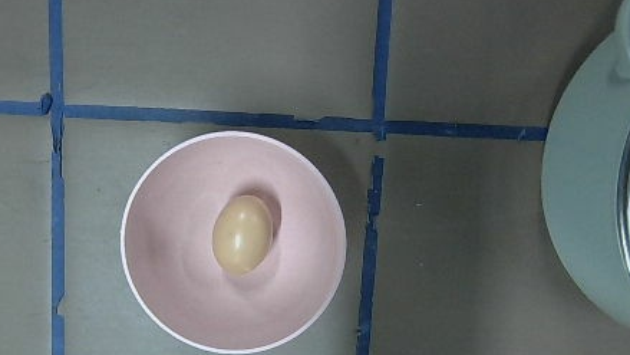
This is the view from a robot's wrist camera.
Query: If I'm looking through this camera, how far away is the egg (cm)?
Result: 46.8
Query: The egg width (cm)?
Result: 4.2
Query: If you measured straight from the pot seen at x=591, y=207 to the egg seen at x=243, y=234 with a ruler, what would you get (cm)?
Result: 22.5
